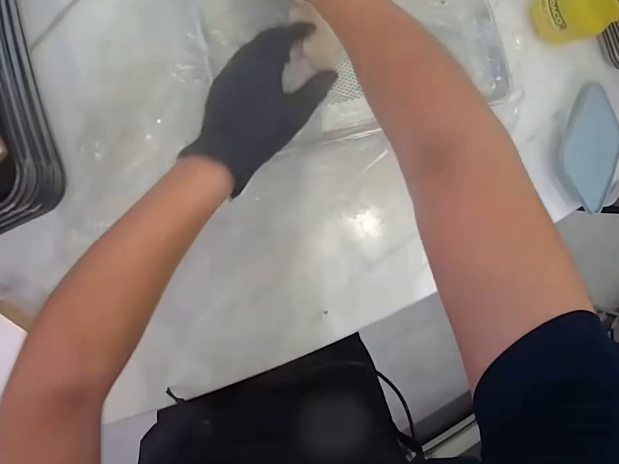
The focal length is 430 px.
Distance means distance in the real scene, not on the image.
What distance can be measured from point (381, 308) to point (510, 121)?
30.8 cm

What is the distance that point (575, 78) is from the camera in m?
0.598

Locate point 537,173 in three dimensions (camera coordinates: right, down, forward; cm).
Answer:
(36.2, -8.6, 60.2)

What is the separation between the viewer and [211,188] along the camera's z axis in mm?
305

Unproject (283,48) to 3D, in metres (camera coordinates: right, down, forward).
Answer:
(-0.020, -0.152, 0.333)

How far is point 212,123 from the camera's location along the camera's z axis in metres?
0.326

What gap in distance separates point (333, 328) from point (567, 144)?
474mm

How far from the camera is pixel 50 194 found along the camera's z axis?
37.9 cm

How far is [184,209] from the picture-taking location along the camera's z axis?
0.295 metres

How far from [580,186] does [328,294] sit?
0.452 m

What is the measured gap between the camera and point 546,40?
570 mm

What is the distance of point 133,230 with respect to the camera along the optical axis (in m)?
0.289

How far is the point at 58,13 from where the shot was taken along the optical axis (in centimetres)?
40.6

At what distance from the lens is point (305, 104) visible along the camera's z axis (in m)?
0.330

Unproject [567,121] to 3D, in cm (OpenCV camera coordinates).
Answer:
(43.0, -17.3, 59.5)
